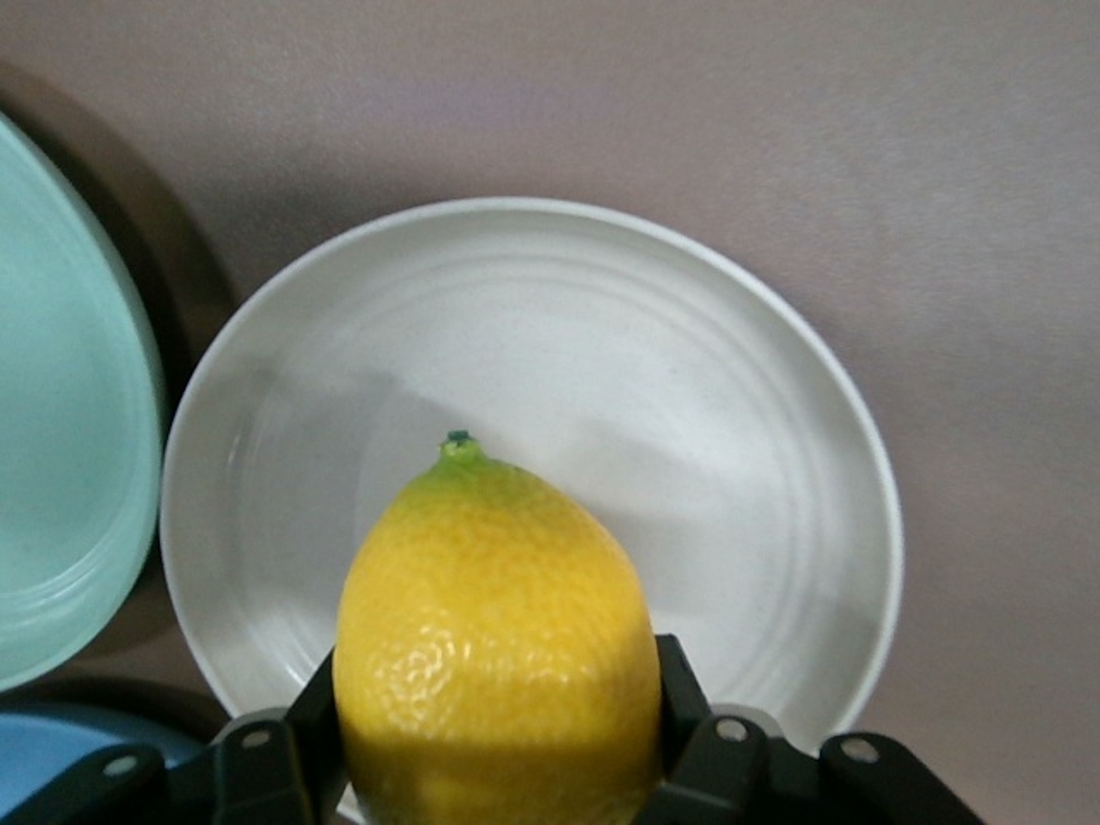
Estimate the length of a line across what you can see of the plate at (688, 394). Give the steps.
Actual span ≈ 19.7 cm
Edge pixels: (171, 443), (897, 488)
Span in pixels = √((897 − 171)² + (488 − 443)²) = 727 px
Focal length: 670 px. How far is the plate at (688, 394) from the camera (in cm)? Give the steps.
Depth = focal length × actual span ÷ span in pixels = 670 × 19.7 ÷ 727 = 18.2 cm
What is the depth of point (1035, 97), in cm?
16.4
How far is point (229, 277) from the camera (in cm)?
19.7
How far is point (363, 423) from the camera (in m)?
0.194
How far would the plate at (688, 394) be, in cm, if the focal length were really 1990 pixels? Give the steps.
Depth = focal length × actual span ÷ span in pixels = 1990 × 19.7 ÷ 727 = 53.9 cm
